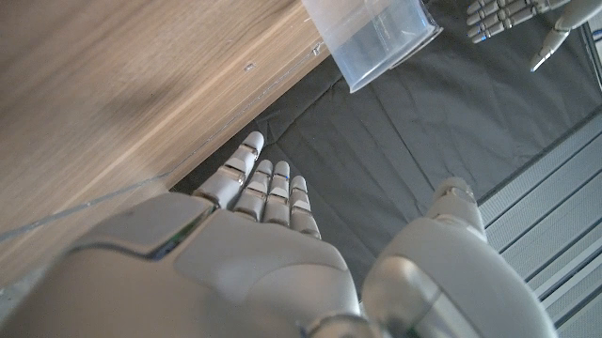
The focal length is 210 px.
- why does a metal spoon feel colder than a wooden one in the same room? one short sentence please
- metal conducts heat away from your hand faster than wood does.
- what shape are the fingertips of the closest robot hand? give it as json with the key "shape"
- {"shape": "rounded"}
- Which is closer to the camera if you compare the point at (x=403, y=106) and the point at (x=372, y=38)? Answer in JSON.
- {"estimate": "point at (x=372, y=38)"}
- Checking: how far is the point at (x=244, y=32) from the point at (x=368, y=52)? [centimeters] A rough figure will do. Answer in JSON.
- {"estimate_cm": 11}
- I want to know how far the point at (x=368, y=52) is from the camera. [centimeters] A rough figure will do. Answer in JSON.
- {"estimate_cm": 16}
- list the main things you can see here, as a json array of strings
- ["robot hand in the foreground", "part of another robot hand", "clear plastic container", "wood-grain surface", "dark grey fabric", "grey ridged panel"]
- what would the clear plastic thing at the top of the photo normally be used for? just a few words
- holding or storing things
